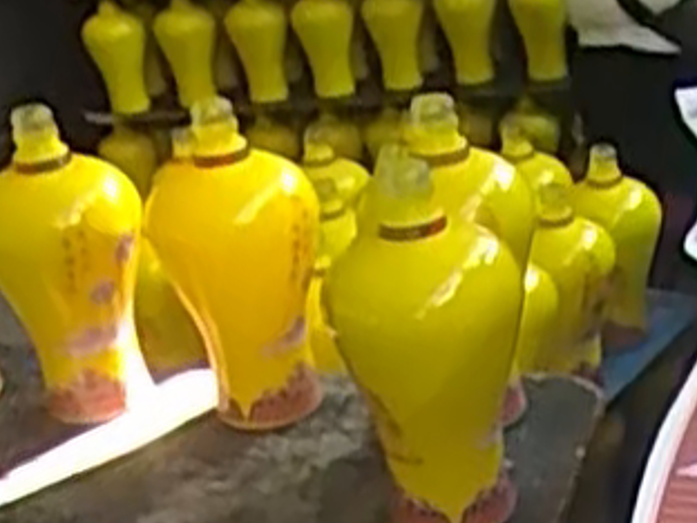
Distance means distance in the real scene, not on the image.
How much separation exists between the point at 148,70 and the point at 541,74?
586 millimetres

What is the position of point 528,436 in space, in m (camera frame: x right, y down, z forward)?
(0.112, 0.109, 0.931)

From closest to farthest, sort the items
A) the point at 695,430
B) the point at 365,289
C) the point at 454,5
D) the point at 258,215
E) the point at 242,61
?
1. the point at 695,430
2. the point at 365,289
3. the point at 258,215
4. the point at 454,5
5. the point at 242,61

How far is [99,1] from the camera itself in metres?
2.10

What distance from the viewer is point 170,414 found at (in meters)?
1.07

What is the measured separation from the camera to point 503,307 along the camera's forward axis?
763mm

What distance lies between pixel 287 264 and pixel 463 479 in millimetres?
176

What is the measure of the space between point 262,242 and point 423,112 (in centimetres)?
13.4

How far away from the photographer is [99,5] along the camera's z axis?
210.2cm

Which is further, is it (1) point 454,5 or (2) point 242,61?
(2) point 242,61

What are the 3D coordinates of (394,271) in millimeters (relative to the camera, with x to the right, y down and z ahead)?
(23, 5, 766)

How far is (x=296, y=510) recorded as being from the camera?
0.89 meters

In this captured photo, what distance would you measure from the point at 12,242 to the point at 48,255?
26 mm

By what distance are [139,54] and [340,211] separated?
0.88 metres

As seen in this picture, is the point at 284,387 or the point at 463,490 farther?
the point at 284,387

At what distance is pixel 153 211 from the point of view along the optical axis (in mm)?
923

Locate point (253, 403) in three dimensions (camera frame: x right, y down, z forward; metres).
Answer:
(-0.060, 0.090, 0.961)

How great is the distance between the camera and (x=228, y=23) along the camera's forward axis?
81.01 inches

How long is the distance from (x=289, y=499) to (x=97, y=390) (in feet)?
0.57

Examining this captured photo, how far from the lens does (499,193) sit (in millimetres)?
847

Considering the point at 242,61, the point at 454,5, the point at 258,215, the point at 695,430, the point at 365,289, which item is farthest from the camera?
the point at 242,61

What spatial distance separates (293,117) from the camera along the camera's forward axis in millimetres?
2130

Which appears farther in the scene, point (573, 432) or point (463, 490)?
point (573, 432)
